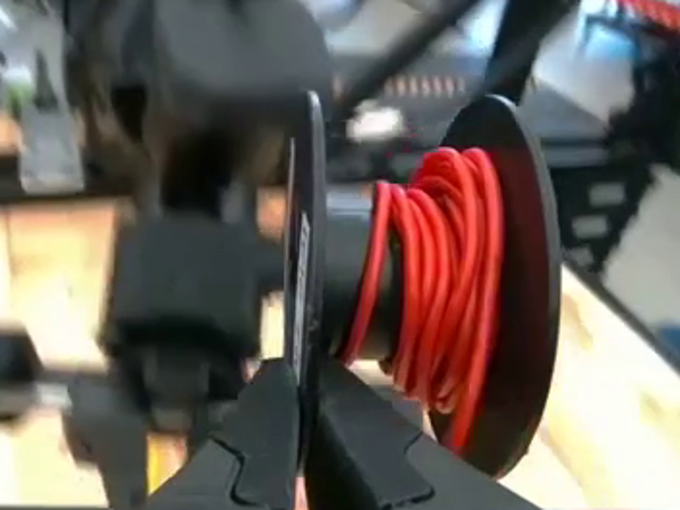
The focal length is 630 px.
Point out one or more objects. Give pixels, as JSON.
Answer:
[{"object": "reddish-orange cord", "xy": [441, 279]}]

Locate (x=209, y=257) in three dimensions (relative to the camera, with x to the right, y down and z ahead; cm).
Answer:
(-4.7, 0.1, 21.8)

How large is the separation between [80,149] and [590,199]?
0.542m

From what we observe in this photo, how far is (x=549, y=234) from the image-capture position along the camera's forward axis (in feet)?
0.343

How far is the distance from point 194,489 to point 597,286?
21.71 inches

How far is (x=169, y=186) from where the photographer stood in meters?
0.238

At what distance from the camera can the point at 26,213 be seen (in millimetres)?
490

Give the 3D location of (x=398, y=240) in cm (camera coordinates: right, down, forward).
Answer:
(1.0, -0.3, 11.6)

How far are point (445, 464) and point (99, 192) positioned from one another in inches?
19.93

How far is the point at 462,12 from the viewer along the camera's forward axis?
1.826 ft

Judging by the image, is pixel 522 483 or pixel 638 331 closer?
pixel 522 483

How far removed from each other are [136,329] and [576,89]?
341.3 centimetres

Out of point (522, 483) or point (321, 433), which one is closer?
point (321, 433)

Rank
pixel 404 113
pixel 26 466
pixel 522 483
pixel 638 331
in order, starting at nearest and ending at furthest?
pixel 26 466
pixel 522 483
pixel 638 331
pixel 404 113

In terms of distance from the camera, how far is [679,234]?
228.3 centimetres

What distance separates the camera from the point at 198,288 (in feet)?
0.699

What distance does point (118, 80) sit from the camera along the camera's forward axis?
0.259 m

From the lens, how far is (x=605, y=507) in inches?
14.85
